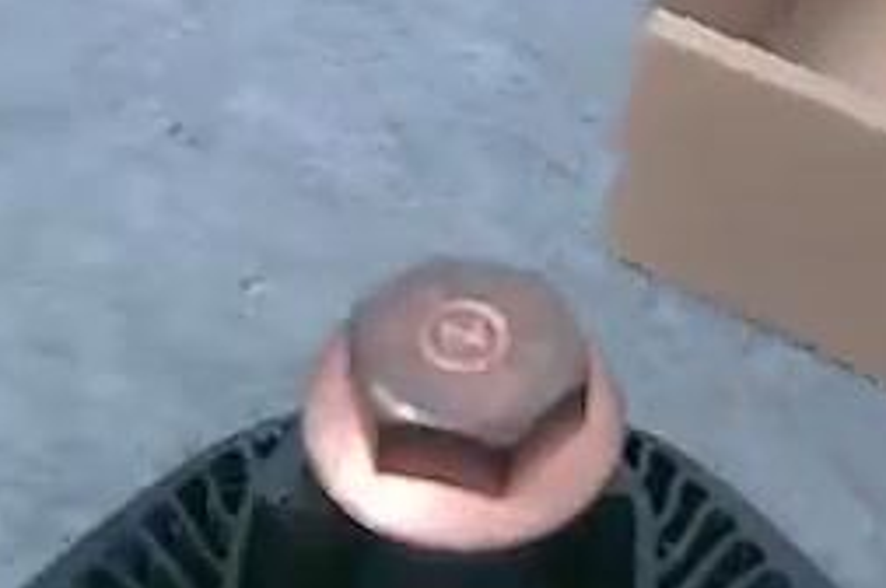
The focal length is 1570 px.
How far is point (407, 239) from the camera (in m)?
0.35
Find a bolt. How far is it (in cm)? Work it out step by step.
Position in the image: (467, 351)
Opposite edges: (355, 376), (590, 376)
Apparent size = 590 - 355 = 235 px
Actual size ≈ 1.7 cm
Distance from the camera = focal length × actual size / apparent size = 1570 × 1.7 / 235 = 11.4 cm
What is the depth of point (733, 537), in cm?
10.9
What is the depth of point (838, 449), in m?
0.32
